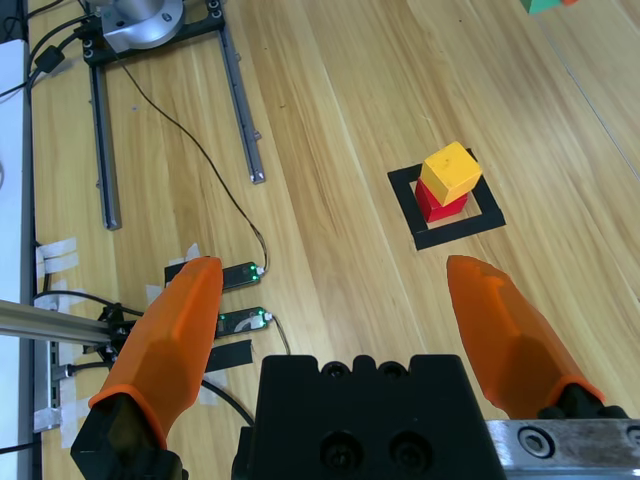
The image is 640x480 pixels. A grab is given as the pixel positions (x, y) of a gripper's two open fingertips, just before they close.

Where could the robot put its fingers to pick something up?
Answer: [[427, 147], [463, 218]]

